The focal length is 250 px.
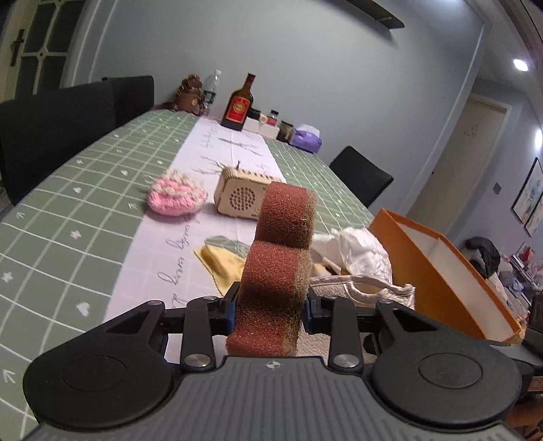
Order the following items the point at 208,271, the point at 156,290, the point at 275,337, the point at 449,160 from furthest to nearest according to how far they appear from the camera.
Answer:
the point at 449,160 > the point at 208,271 > the point at 156,290 > the point at 275,337

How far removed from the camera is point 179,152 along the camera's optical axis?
0.565 m

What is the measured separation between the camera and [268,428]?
0.038m

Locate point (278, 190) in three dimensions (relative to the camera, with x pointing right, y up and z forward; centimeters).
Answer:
(0.3, 1.8, 13.2)

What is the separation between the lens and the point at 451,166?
226.6 centimetres

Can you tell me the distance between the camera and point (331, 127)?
124.2cm

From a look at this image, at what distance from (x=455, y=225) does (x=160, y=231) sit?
2664mm

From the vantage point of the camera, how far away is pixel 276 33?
92.6 centimetres

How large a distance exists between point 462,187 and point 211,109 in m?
2.476

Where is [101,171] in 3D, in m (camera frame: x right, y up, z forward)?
(-0.300, 0.095, 0.362)

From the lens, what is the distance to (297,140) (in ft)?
3.808

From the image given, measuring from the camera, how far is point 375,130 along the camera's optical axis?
128.1cm

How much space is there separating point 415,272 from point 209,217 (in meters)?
0.317

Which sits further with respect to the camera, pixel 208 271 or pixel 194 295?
pixel 208 271

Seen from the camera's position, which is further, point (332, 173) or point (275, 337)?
point (332, 173)

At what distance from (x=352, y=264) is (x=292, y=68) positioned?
1074mm

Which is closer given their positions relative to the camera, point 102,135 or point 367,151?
point 102,135

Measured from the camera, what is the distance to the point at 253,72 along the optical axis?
3.356 ft

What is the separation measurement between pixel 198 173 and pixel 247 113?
696 millimetres

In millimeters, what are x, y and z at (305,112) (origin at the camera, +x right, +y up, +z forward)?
(164, 570, 1172)

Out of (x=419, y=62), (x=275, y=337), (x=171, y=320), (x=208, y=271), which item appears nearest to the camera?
(x=171, y=320)

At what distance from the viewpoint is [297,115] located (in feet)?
3.867

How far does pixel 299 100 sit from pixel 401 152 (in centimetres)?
73.3
